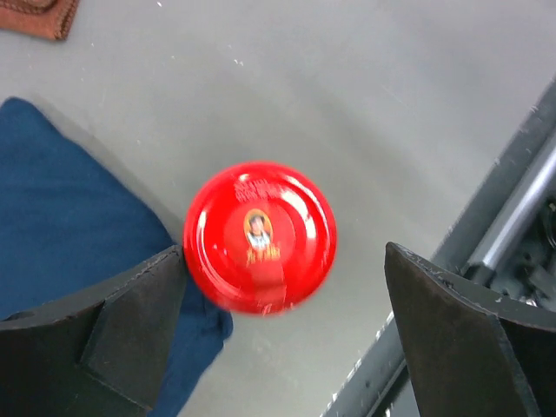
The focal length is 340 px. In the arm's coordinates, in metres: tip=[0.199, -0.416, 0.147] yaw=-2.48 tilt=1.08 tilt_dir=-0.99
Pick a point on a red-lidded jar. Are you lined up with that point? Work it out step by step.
Red-lidded jar: at (259, 236)
Where the gripper would land if it went straight down: (284, 252)
Offset right in the image: about -0.011 m
Offset up in the image: about 0.006 m
Image right, in the arm's axes = (cos(yaw), sin(yaw)) = (cos(-2.48), sin(-2.48)) = (-0.789, -0.614)
Image up, in the arm's axes = (-sin(yaw), cos(yaw)) = (0.614, -0.789)
Move = offset right * image right + offset up * image up = -0.011 * (-0.789, -0.614) + 0.006 * (0.614, -0.789) = (0.012, 0.002) m
Target = tip + move = (0.199, -0.416) + (0.012, 0.002) = (0.211, -0.414) m
Distance to move = sqrt(0.012^2 + 0.002^2) = 0.012 m
Lined up (within 0.02 m)? 0.012 < 0.02, so yes
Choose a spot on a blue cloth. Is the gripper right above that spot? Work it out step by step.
Blue cloth: at (69, 200)
Where the gripper would land if it went straight down: (284, 252)
Offset right in the image: about -0.138 m
Offset up in the image: about 0.042 m
Image right, in the arm's axes = (cos(yaw), sin(yaw)) = (cos(-2.48), sin(-2.48)) = (-0.789, -0.614)
Image up, in the arm's axes = (-sin(yaw), cos(yaw)) = (0.614, -0.789)
Move = offset right * image right + offset up * image up = -0.138 * (-0.789, -0.614) + 0.042 * (0.614, -0.789) = (0.135, 0.052) m
Target = tip + move = (0.199, -0.416) + (0.135, 0.052) = (0.334, -0.364) m
Distance to move = sqrt(0.135^2 + 0.052^2) = 0.145 m
Lined up (within 0.02 m)? 0.145 >= 0.02, so no
